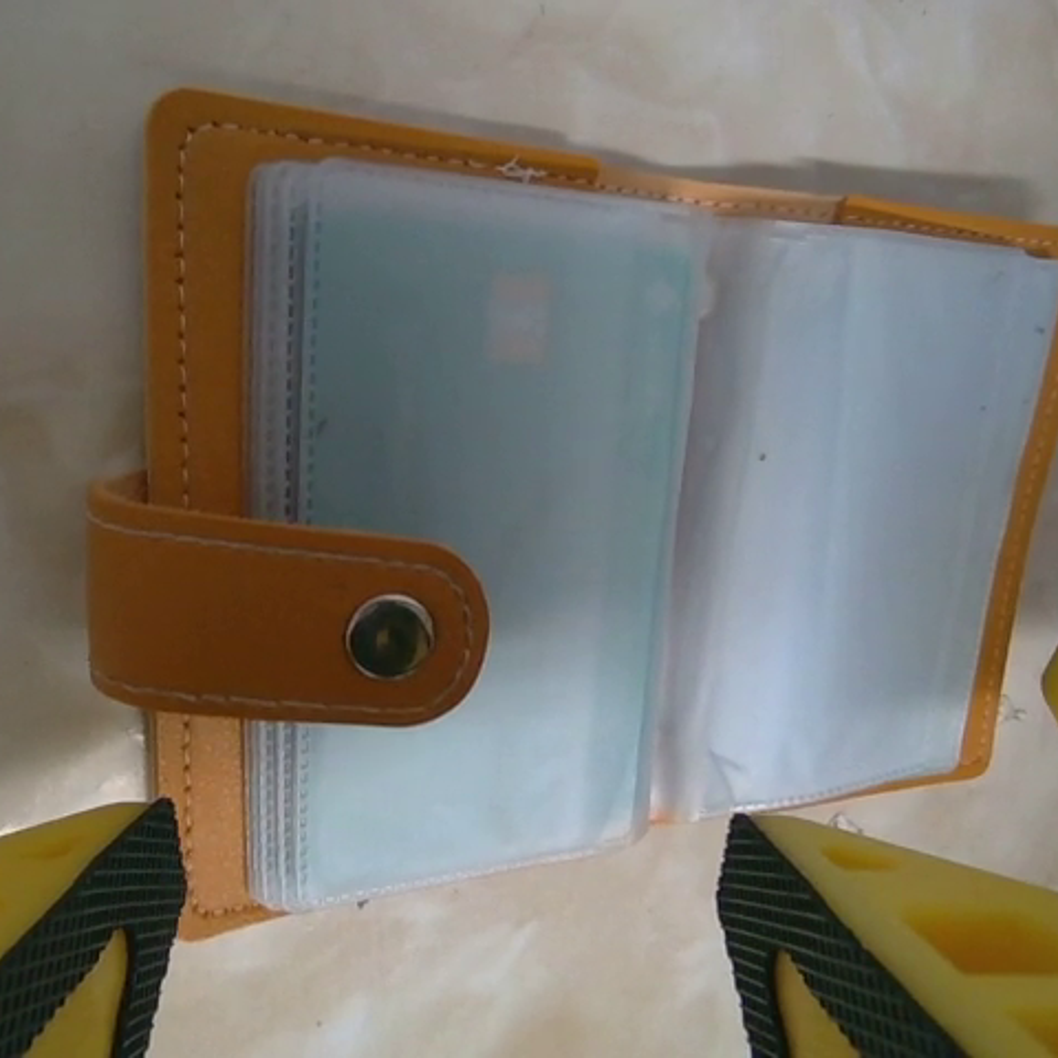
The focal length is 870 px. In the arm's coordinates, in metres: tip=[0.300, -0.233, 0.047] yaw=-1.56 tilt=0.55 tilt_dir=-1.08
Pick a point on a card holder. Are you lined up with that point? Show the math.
Card holder: pixel (188, 607)
Going straight down, the gripper lands at: (367, 763)
Gap right in the picture ≈ -0.023 m
Gap up in the picture ≈ 0.027 m
Picture right, in the arm's axes = (cos(yaw), sin(yaw)) = (cos(-1.56), sin(-1.56)) = (0.011, -1.000)
Picture up, in the arm's axes = (-sin(yaw), cos(yaw)) = (1.000, 0.011)
Move = gap right × picture right + gap up × picture up = -0.023 × (0.011, -1.000) + 0.027 × (1.000, 0.011) = (0.027, 0.023) m
Goal = tip + move = (0.300, -0.233) + (0.027, 0.023) = (0.327, -0.210) m
Distance to move = √(0.027² + 0.023²) = 0.035 m
Lined up (within 0.02 m)? 0.035 ≥ 0.02, so no
